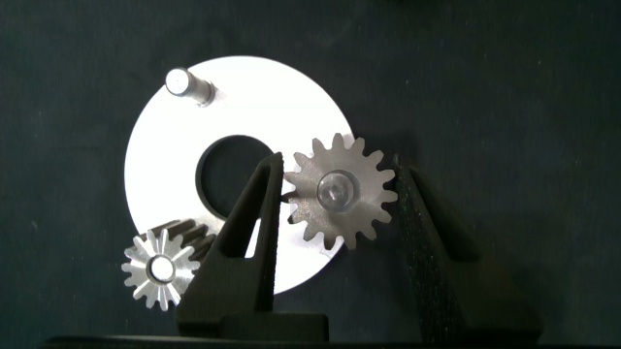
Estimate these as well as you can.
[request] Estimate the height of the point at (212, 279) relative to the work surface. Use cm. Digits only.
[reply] 11.3
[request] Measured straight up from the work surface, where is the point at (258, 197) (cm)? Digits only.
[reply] 8.3
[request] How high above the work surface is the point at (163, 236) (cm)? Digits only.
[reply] 3.5
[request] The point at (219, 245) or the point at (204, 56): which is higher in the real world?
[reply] point at (219, 245)
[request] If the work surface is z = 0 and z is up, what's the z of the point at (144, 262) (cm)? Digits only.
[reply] 3.6
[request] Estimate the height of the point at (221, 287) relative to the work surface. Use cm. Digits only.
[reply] 11.4
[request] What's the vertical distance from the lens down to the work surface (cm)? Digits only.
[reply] 18.0
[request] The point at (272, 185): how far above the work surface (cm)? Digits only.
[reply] 8.3
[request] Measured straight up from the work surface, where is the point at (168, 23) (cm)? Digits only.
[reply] 0.0
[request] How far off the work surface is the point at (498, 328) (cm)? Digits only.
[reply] 11.7
